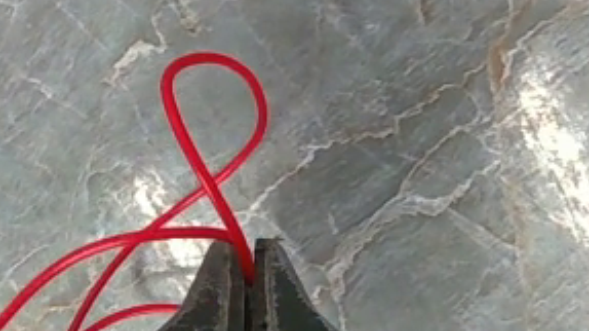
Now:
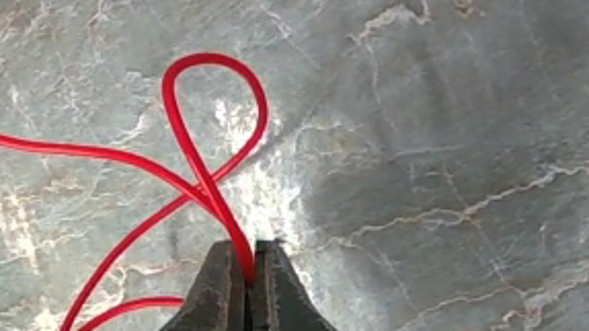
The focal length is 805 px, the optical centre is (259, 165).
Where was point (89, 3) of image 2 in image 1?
out of view
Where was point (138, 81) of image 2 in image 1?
out of view
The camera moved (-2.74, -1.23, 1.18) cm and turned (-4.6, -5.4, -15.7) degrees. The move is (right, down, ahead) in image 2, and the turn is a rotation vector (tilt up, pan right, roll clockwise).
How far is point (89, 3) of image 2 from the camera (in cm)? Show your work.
Match in image 1: out of view, so can't triangulate
Depth by eye: about 18.2 cm
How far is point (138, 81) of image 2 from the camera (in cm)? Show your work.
Match in image 1: out of view, so can't triangulate
Depth by eye: about 18.1 cm
